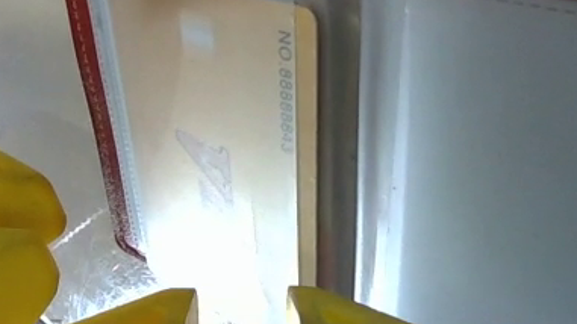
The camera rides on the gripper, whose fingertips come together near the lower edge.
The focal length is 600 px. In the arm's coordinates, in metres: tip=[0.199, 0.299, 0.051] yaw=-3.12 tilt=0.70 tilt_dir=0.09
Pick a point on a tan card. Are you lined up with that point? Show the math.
Tan card: at (218, 65)
Spot straight below the gripper: (341, 224)
Offset right in the picture ≈ -0.028 m
Offset up in the picture ≈ 0.026 m
Picture right, in the arm's axes = (cos(yaw), sin(yaw)) = (cos(-3.12), sin(-3.12)) = (-1.000, -0.022)
Picture up, in the arm's axes = (-sin(yaw), cos(yaw)) = (0.022, -1.000)
Move = offset right × picture right + offset up × picture up = -0.028 × (-1.000, -0.022) + 0.026 × (0.022, -1.000) = (0.029, -0.025) m
Target = tip + move = (0.199, 0.299) + (0.029, -0.025) = (0.228, 0.274) m
Length of the move = √(0.029² + (-0.025)²) = 0.038 m
Lined up (within 0.02 m)? 0.038 ≥ 0.02, so no
